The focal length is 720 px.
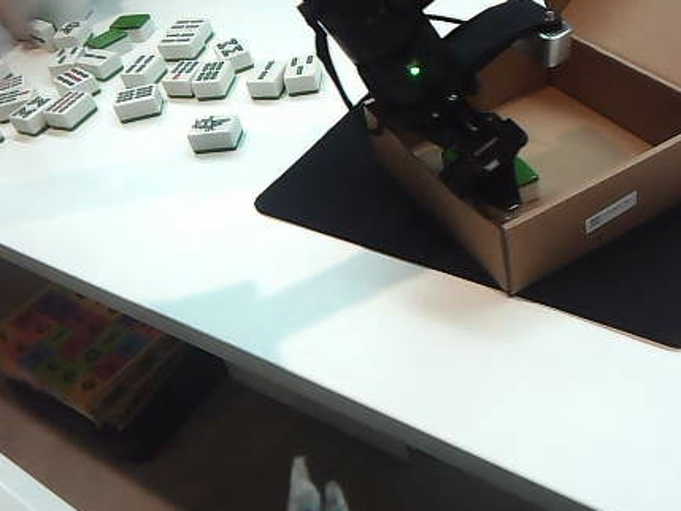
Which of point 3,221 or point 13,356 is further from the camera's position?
point 13,356

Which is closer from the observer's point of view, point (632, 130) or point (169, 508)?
point (632, 130)

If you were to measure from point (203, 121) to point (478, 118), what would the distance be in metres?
0.328

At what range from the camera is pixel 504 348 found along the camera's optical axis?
45.4 centimetres

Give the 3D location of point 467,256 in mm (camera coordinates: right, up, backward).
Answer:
(92, -1, -518)

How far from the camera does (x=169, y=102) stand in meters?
0.788

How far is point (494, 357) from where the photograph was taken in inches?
17.75

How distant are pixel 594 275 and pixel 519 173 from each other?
11.2 centimetres

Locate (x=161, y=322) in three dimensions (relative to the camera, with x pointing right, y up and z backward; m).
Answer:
(-0.135, -0.051, -0.560)

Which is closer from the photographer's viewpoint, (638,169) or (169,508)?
(638,169)

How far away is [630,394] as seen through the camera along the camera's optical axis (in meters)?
0.410

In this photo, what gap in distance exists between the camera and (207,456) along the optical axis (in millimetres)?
1403

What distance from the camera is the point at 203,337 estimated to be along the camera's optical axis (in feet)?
1.741

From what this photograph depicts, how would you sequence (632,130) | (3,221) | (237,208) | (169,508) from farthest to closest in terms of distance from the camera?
(169,508)
(3,221)
(237,208)
(632,130)

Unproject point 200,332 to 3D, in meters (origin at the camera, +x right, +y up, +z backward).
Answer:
(-0.100, -0.055, -0.529)

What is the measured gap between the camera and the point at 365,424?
1.512ft

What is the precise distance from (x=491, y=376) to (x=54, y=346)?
1172 millimetres

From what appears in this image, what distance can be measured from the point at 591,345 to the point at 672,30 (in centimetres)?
26.2

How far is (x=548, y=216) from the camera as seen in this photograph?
1.468 feet

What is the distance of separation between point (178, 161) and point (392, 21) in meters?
0.340

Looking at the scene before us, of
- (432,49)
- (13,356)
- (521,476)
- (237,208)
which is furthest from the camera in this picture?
(13,356)

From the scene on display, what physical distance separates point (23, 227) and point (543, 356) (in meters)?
0.477

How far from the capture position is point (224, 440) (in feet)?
4.652
